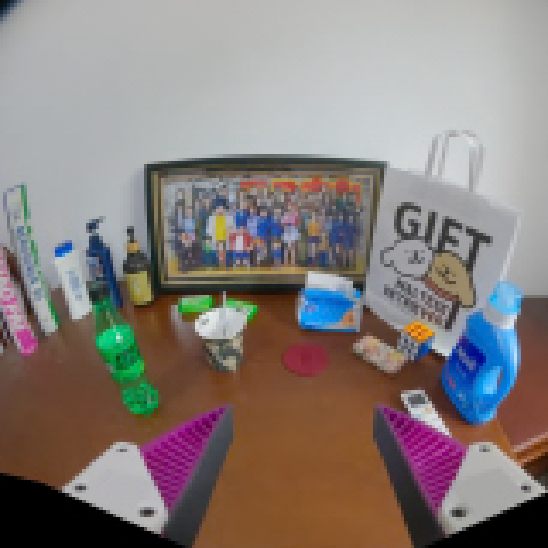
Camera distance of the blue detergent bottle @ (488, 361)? Relative to the camera, the blue detergent bottle @ (488, 361) sits at a depth of 14.5 in.
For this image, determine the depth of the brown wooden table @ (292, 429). The image puts the brown wooden table @ (292, 429) at a depth of 17.0 in.
